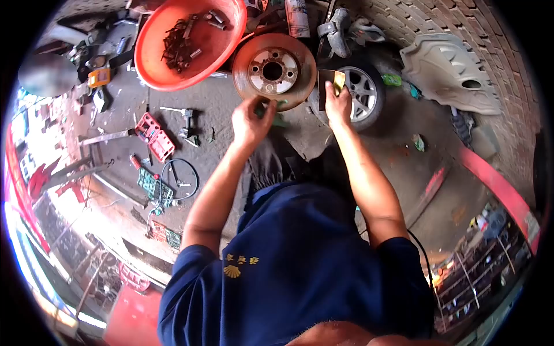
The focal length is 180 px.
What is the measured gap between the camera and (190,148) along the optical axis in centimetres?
143.5

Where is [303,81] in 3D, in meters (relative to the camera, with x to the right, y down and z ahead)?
(0.079, -0.263, 0.458)

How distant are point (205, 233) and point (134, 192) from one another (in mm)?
2182

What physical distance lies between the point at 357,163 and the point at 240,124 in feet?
0.94

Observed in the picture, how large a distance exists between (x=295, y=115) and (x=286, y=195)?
3.347ft

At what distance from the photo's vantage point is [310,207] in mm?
350

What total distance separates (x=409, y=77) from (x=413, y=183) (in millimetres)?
1124

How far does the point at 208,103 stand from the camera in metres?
1.25

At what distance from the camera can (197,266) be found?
248 mm

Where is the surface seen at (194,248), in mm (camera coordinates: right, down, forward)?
(-162, 150, 304)

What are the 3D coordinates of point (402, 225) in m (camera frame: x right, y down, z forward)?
(0.273, 0.114, 0.297)

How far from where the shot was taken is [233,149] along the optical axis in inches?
16.33

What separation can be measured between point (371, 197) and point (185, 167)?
5.315 ft

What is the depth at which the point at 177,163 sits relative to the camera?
1.53 meters

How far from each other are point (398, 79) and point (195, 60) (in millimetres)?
1330

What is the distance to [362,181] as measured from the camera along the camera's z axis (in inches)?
14.82

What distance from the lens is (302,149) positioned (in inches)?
55.12

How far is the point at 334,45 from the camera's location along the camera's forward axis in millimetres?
391
